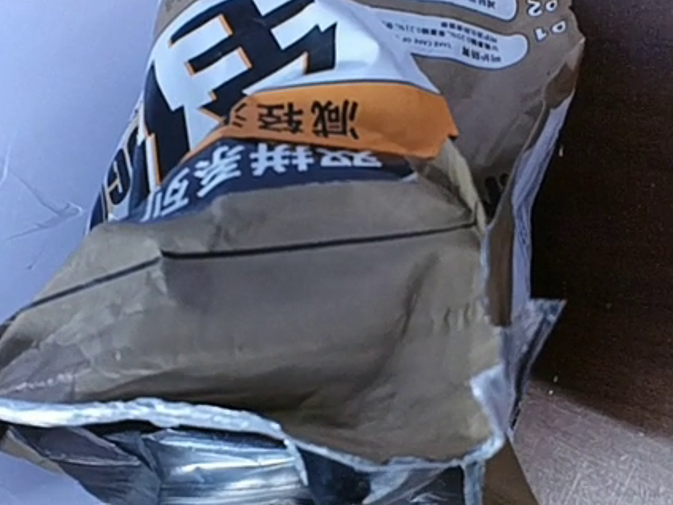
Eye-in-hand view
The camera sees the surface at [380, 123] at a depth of 11.2 centimeters.
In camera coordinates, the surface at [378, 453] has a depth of 6.8 centimeters.
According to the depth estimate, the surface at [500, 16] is 18.0 centimeters from the camera.
